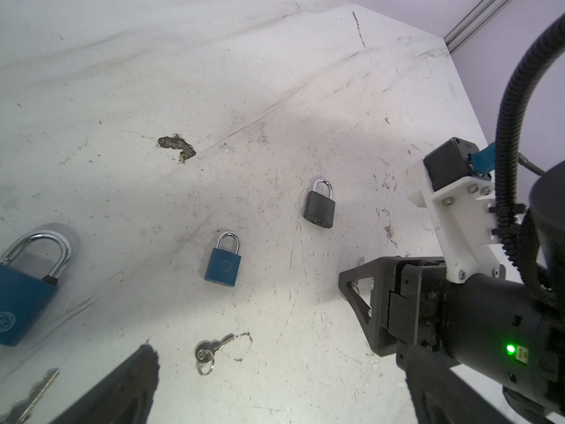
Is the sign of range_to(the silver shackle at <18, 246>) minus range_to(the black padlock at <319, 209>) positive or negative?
Negative
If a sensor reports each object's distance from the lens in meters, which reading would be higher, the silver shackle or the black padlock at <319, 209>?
The black padlock
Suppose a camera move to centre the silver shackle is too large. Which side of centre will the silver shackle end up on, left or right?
Right
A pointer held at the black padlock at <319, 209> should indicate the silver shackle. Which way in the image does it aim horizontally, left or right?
Left
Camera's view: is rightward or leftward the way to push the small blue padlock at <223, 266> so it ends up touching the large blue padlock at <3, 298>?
Leftward
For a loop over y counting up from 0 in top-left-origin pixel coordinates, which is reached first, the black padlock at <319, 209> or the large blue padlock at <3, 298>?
The black padlock
